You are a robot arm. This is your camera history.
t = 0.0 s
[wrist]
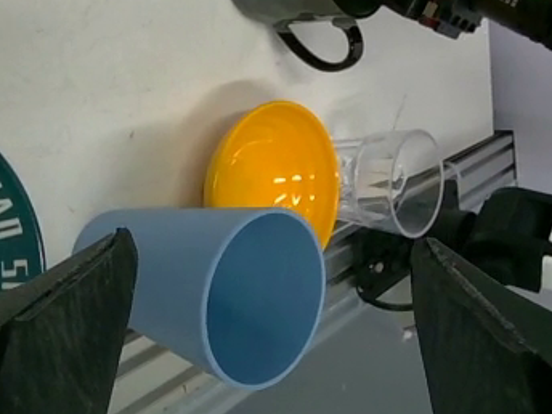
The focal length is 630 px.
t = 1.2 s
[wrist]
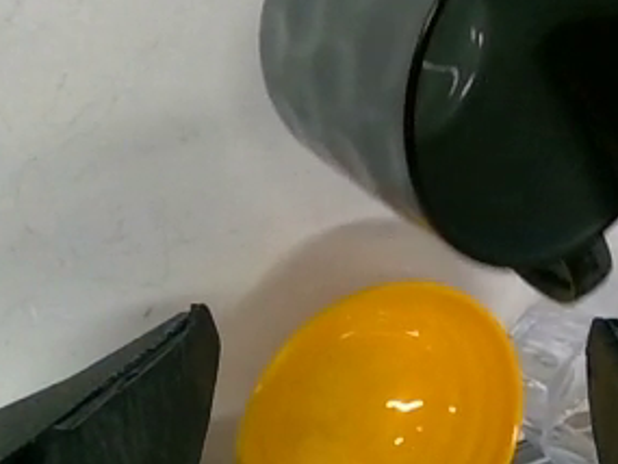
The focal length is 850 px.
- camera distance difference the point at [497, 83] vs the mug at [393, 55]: 0.039 metres.
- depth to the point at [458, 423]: 0.366 metres.
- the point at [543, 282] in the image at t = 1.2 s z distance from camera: 0.242 metres.
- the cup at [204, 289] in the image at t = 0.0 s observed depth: 0.271 metres.
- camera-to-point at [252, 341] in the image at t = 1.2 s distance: 0.357 metres.
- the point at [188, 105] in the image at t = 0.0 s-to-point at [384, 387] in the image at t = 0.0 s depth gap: 0.218 metres.
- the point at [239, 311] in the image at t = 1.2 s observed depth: 0.353 metres.
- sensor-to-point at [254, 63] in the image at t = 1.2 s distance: 0.336 metres.
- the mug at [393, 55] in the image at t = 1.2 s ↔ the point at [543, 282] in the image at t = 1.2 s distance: 0.097 metres.
